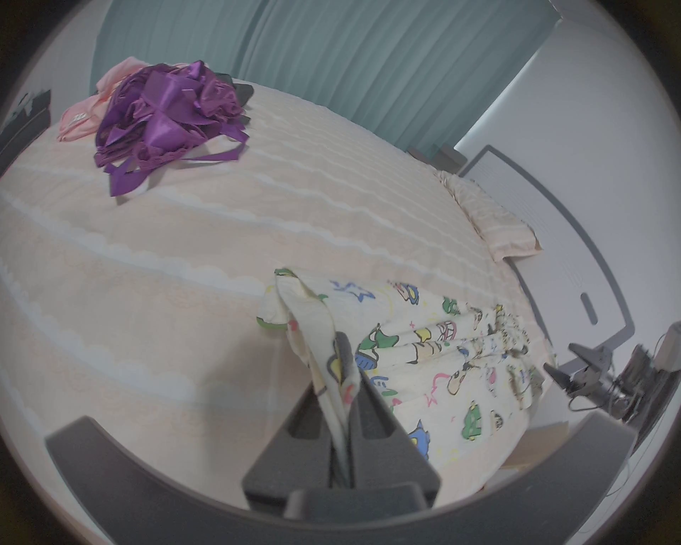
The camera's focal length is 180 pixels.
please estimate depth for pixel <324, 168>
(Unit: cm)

Its depth is about 29.8 centimetres.

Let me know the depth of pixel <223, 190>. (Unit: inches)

I'd say 6.5 inches.

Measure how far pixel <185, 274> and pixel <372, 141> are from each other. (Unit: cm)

It comes to 89.1 centimetres.

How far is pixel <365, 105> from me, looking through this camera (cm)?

101.2 centimetres.

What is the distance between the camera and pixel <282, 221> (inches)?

7.0 inches.

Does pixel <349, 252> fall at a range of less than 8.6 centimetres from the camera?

no

